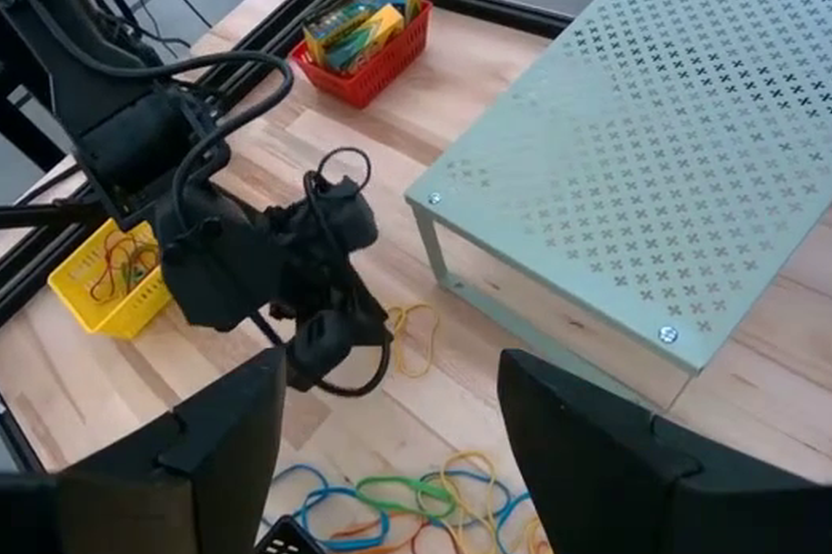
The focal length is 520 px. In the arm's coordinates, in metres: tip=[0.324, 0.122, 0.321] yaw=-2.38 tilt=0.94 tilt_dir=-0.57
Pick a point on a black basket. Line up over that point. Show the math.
Black basket: pixel (291, 540)
Going straight down, the gripper lands at: (494, 527)
Error right in the picture ≈ -0.143 m
Error up in the picture ≈ -0.008 m
Picture right, in the arm's axes = (cos(yaw), sin(yaw)) = (cos(-2.38), sin(-2.38)) = (-0.724, -0.690)
Picture up, in the arm's axes = (-sin(yaw), cos(yaw)) = (0.690, -0.724)
Move = error right · picture right + error up · picture up = -0.143 · (-0.724, -0.690) + (-0.008) · (0.690, -0.724) = (0.098, 0.104) m
Goal = tip + move = (0.324, 0.122) + (0.098, 0.104) = (0.422, 0.226) m
Length of the move = √(0.098² + 0.104²) = 0.143 m
Lined up before the move (within 0.02 m)? 0.143 ≥ 0.02, so no
